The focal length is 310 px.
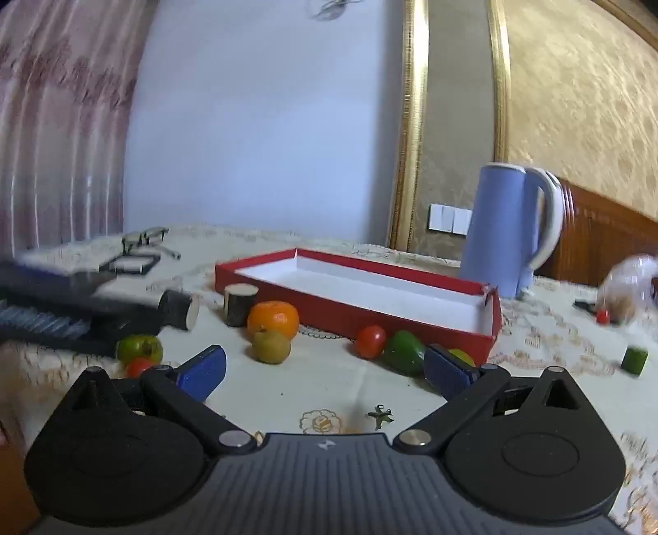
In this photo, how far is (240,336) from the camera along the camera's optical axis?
0.821 feet

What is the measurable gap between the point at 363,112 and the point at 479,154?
45.3 cm

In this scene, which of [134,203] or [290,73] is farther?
[134,203]

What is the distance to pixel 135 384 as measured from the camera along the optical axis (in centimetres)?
7.8

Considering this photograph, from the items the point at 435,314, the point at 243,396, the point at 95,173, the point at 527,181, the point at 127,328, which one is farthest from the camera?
the point at 95,173

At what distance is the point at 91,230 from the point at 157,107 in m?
0.640

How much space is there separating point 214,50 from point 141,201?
0.753 meters

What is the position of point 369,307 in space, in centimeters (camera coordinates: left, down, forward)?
(-5.2, 3.9, 36.9)

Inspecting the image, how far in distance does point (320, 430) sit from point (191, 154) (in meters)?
1.265

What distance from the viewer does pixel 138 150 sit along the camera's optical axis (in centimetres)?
114.3

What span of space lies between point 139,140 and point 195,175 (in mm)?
384

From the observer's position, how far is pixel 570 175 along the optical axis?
0.934 meters

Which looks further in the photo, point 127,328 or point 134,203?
point 134,203

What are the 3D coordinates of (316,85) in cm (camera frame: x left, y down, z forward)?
(3.4, -73.0, 102.6)

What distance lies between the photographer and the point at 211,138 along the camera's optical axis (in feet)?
3.637

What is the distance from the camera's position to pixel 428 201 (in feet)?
3.267

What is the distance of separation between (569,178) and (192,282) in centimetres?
138.0

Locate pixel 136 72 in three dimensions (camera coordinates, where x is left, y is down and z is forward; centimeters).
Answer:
(90.7, -97.0, 102.2)

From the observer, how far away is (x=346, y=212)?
44.32 inches

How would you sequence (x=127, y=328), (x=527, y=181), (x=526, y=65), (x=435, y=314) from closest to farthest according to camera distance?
(x=127, y=328)
(x=435, y=314)
(x=527, y=181)
(x=526, y=65)

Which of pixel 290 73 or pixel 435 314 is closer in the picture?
pixel 435 314

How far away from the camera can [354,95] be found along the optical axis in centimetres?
102.1

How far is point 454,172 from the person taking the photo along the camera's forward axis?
96.5 centimetres
